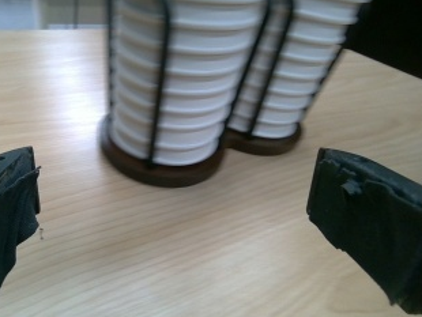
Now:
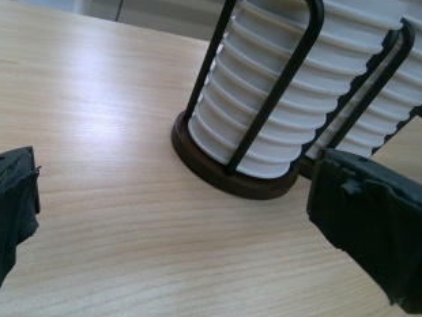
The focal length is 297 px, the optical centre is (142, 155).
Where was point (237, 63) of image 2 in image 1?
[128, 62]
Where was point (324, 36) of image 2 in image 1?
[185, 24]
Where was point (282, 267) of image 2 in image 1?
[205, 249]
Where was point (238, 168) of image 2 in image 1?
[158, 160]
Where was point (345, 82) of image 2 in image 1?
[227, 60]
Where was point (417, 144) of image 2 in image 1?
[366, 92]
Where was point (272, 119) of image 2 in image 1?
[171, 109]
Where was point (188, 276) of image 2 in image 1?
[105, 279]
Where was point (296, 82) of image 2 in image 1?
[178, 71]
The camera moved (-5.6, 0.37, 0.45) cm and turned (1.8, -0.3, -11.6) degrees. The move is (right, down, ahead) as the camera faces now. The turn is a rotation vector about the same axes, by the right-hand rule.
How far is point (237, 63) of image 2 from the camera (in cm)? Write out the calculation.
Same point in image 1: (128, 62)
Lens distortion: small
Without the rotation = (128, 62) rotated by (-1.8, 0.3, 11.6) degrees = (148, 71)
Parallax in x = 148 - 237 = -89 px
Pixels from centre = 148 - 142 = 6 px
Depth = (focal length * move right - pixels from centre * move ahead) / parallax = (297 * (-5.6) - 6 * 0.45) / (-89) = (-1663.2 - 2.7) / (-89) = -1665.9 / (-89) = 18.7 cm
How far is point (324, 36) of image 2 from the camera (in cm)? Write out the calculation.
Same point in image 1: (185, 24)
Lens distortion: small
Without the rotation = (185, 24) rotated by (-1.8, 0.3, 11.6) degrees = (210, 46)
Parallax in x = 210 - 324 = -114 px
Pixels from centre = 210 - 142 = 68 px
Depth = (focal length * move right - pixels from centre * move ahead) / parallax = (297 * (-5.6) - 68 * 0.45) / (-114) = (-1663.2 - 30.6) / (-114) = -1693.8 / (-114) = 14.9 cm
